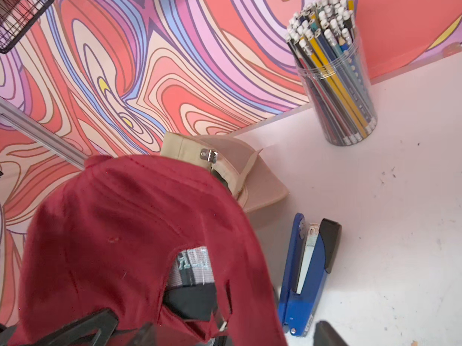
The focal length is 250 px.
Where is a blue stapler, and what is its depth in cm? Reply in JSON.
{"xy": [315, 238], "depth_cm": 35.3}
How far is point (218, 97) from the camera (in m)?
0.579
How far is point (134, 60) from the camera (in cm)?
53.5
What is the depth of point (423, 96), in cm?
39.2
